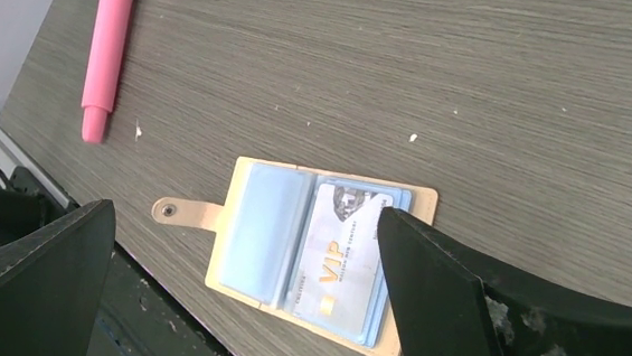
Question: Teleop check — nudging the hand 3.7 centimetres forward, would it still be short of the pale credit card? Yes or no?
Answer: yes

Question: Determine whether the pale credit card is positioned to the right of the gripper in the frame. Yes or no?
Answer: yes

